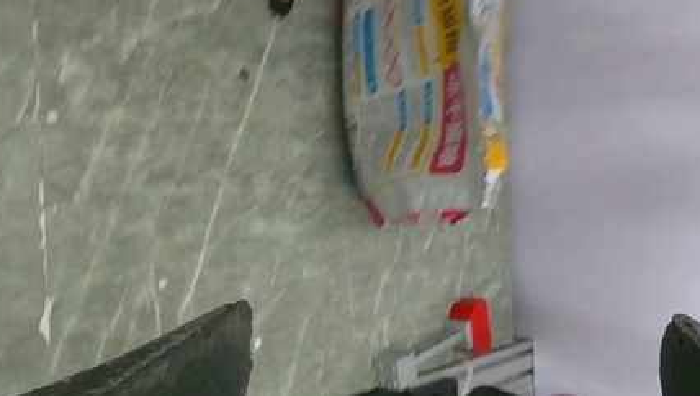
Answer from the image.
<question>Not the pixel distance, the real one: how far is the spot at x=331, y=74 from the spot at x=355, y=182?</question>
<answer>Somewhere around 10.7 centimetres.</answer>
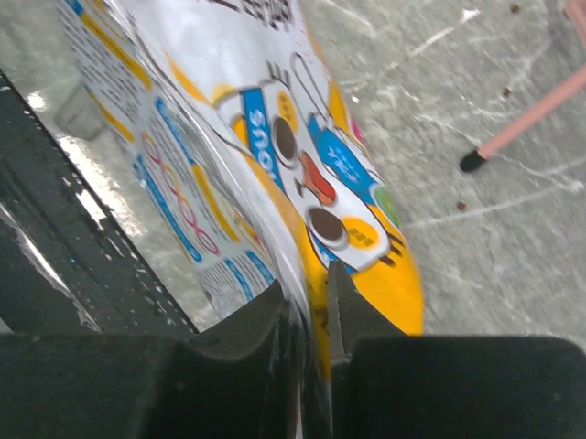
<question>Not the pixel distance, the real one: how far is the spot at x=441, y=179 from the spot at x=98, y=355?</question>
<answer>Somewhere around 42.0 centimetres.</answer>
